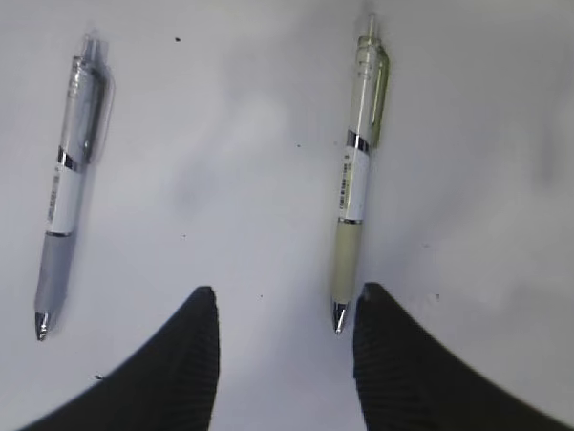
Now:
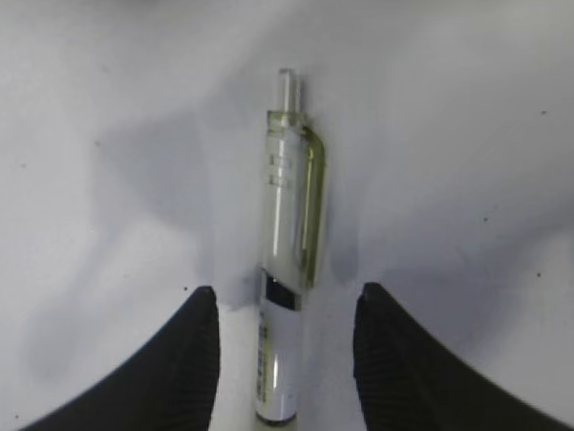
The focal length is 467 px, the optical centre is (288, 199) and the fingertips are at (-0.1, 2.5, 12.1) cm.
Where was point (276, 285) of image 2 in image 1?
[358, 137]
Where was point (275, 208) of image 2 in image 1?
[360, 92]
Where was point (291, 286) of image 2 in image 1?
[367, 139]
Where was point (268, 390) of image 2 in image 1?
[349, 201]
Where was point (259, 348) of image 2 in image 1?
[343, 178]
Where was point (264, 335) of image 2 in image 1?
[348, 169]
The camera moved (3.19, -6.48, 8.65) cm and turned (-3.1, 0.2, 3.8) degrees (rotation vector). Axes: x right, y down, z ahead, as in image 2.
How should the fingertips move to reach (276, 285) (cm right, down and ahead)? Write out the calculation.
Same point in image 1: (358, 137)
Lens distortion: small
Without the rotation = (358, 137) rotated by (3.1, -0.2, -3.8) degrees = (352, 107)
Shift in y = 107 - 285 = -178 px
Pixels from centre = 107 - 199 = -92 px
Depth = (focal length * move down - pixels from centre * move ahead) / shift = (467 * (-6.48) - (-92) * 8.65) / (-178) = (-3026.16 - (-795.8)) / (-178) = -2230.36 / (-178) = 12.5 cm
Right of the camera = (x - centre x) * depth / focal length = (276 - 288) * 12.5 / 467 = -0.3 cm
Down from the camera = (y - centre y) * depth / focal length = (285 - 199) * 12.5 / 467 = 2.3 cm
Offset = (right, down, depth) - fingertips = (-0.3, 2.3, 12.5) - (-0.1, 2.5, 12.1) = (-0.2, -0.2, 0.4) cm
Would the fingertips close on that exact spot? yes
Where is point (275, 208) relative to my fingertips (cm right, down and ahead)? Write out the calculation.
Same point in image 1: (360, 92)
Lens distortion: small
Without the rotation = (360, 92) rotated by (3.1, -0.2, -3.8) degrees = (351, 61)
Shift in y = 61 - 208 = -147 px
Pixels from centre = 61 - 199 = -138 px
Depth = (focal length * move down - pixels from centre * move ahead) / shift = (467 * (-6.48) - (-138) * 8.65) / (-147) = (-3026.16 - (-1193.7)) / (-147) = -1832.46 / (-147) = 12.5 cm
Right of the camera = (x - centre x) * depth / focal length = (275 - 288) * 12.5 / 467 = -0.3 cm
Down from the camera = (y - centre y) * depth / focal length = (208 - 199) * 12.5 / 467 = 0.2 cm
Offset = (right, down, depth) - fingertips = (-0.3, 0.2, 12.5) - (-0.1, 2.5, 12.1) = (-0.2, -2.3, 0.4) cm
Would the fingertips close on that exact spot? no
